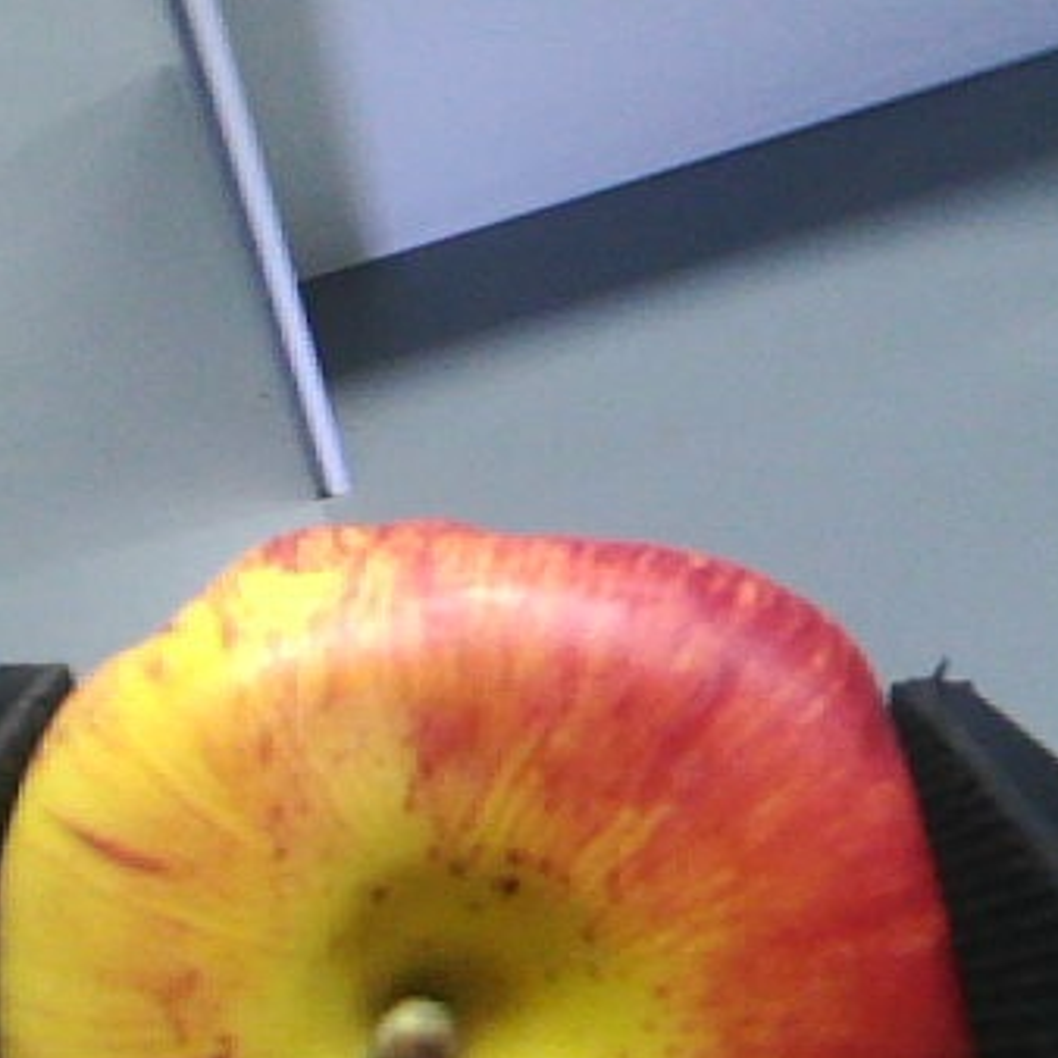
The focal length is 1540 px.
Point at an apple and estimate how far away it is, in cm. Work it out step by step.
Position in the image: (471, 862)
Endpoints: (4, 860), (931, 860)
Size in pixels = 931 - 4 = 927 px
Real size ~ 5.5 cm
Depth = focal length * real size / size in pixels = 1540 * 5.5 / 927 = 9.1 cm
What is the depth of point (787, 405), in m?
1.588
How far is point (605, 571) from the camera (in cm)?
9.7
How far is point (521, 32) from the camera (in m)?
1.618
